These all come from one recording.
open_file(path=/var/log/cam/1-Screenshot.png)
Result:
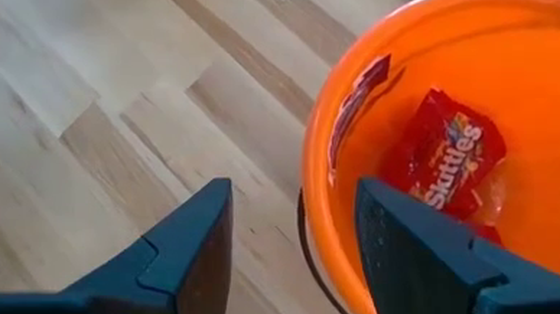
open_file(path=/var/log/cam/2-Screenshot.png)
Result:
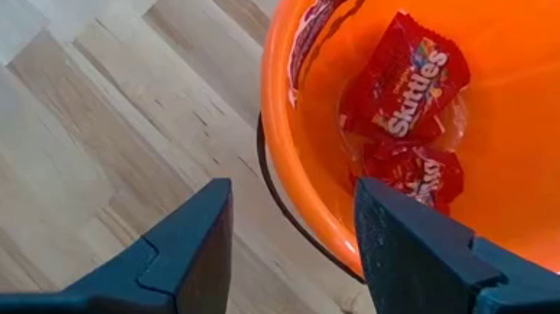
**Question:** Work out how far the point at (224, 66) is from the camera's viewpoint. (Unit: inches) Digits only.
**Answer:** 12.4

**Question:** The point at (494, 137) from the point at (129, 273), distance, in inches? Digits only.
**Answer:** 10.6

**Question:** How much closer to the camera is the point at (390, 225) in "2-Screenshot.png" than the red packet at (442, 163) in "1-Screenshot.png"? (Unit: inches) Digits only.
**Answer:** 8.5

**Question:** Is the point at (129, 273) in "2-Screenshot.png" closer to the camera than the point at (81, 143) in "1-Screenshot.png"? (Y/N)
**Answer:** Y

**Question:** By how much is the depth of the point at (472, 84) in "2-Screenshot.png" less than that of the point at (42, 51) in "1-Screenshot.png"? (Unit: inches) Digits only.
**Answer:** 1.9

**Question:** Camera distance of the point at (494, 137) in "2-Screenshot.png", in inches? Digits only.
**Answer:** 11.3

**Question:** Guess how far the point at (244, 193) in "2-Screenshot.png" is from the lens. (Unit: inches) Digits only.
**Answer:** 12.4

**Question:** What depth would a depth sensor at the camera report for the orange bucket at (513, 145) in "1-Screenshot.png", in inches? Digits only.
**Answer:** 11.8

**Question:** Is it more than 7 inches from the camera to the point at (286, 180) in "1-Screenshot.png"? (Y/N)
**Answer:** Y

